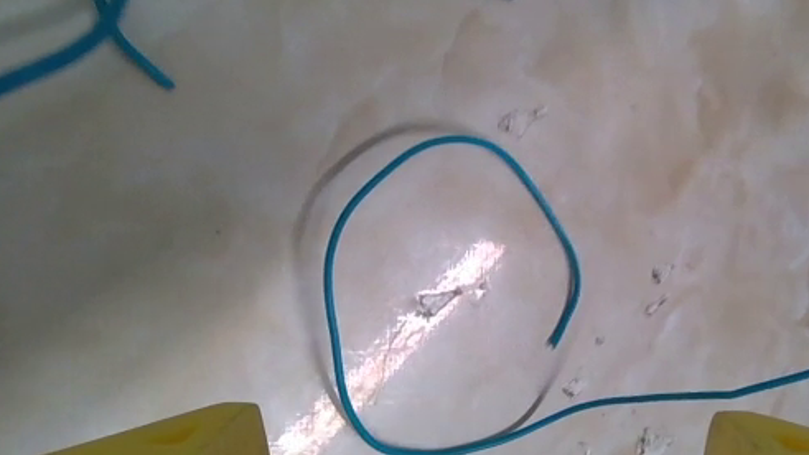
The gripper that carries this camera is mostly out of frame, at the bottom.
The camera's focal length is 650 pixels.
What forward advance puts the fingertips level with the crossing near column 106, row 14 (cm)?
5.3cm from the fingertips.
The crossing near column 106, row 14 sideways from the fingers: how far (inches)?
Looks like 2.8in left.
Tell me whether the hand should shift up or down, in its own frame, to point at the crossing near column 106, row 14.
Go up.
